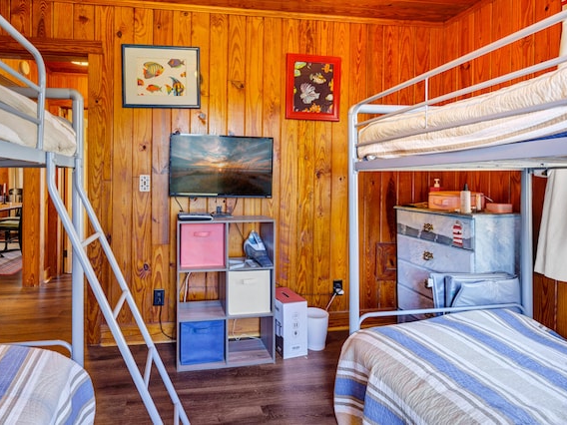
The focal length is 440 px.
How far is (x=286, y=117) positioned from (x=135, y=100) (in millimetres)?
1055

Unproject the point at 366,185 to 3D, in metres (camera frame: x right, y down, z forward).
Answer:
(0.64, -0.21, 3.37)

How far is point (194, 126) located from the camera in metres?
3.07

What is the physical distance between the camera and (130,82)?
9.74 ft

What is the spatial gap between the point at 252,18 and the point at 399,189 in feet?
5.50

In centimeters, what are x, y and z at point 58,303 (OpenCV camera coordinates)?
(-202, 82, 396)

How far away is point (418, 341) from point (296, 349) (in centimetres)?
129

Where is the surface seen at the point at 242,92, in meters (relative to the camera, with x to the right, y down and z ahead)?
(-0.30, -0.86, 3.13)

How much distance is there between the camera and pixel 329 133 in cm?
327

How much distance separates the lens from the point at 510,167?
80.1 inches

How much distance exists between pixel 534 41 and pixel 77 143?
2487 millimetres

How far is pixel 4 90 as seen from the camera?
4.05ft

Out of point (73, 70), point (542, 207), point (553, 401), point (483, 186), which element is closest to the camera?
point (553, 401)

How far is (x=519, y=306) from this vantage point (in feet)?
7.22

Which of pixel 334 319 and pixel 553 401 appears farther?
pixel 334 319

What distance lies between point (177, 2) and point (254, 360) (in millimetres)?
2418

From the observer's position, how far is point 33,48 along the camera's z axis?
140 centimetres

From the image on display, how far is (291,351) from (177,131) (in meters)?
1.67

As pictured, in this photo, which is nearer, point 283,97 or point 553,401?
point 553,401

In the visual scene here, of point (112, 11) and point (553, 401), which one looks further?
point (112, 11)

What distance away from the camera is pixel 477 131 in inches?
53.4

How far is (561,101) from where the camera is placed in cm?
107

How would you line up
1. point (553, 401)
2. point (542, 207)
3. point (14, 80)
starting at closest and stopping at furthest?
point (553, 401)
point (542, 207)
point (14, 80)
